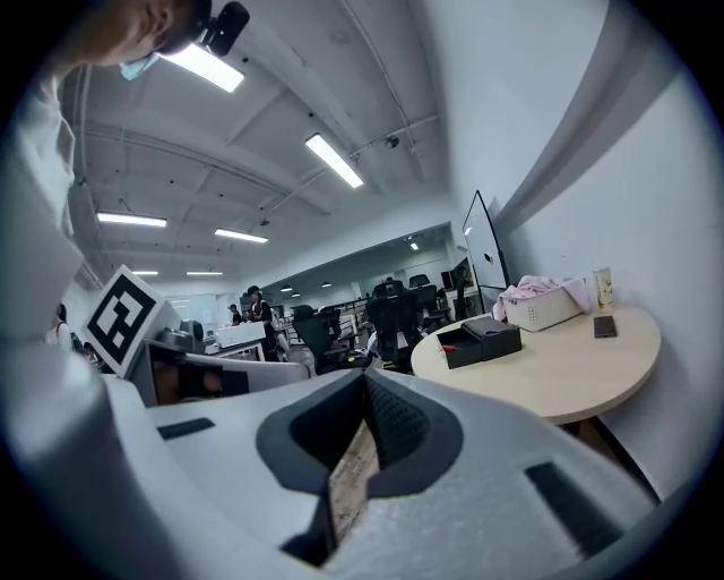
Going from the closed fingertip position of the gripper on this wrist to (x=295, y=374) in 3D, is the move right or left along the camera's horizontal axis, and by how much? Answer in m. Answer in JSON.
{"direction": "left", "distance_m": 0.054}

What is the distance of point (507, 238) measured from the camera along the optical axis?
1410 millimetres

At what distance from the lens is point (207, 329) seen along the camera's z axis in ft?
14.706

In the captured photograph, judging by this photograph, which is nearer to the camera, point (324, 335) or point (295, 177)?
point (324, 335)

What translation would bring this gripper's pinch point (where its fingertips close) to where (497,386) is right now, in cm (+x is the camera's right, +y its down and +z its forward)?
(32.6, 18.5, 20.3)

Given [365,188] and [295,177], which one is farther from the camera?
[365,188]

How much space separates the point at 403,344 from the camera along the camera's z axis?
61.10 inches

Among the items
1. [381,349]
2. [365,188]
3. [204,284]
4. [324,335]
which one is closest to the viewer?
[381,349]

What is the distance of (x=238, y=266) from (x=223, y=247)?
0.981 meters

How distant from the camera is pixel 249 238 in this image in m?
3.294

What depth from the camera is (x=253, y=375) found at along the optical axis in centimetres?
11.4

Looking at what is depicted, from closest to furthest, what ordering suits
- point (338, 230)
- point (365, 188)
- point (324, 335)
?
point (324, 335)
point (365, 188)
point (338, 230)

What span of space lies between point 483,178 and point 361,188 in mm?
2845

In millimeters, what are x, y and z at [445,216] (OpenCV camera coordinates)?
(1622, -1385, 3049)

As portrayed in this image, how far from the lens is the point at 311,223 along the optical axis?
4.420 meters

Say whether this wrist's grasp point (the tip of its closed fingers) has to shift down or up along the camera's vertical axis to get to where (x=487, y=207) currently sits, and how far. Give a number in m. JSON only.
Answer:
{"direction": "up", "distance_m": 0.841}

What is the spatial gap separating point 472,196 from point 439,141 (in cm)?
116.9

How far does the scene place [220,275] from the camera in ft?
16.711

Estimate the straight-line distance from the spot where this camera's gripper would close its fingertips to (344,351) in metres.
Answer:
1.430

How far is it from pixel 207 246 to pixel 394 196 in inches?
235.09

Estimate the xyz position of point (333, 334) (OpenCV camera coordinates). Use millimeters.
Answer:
(-627, 1000, 3469)

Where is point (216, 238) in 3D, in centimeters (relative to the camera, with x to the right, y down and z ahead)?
(-447.4, -148.2, 417.0)

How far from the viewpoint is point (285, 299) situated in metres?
5.736

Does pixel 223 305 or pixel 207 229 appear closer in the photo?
pixel 207 229

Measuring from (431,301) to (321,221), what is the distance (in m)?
3.368

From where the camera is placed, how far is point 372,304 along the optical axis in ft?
5.100

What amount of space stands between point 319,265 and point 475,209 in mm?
3695
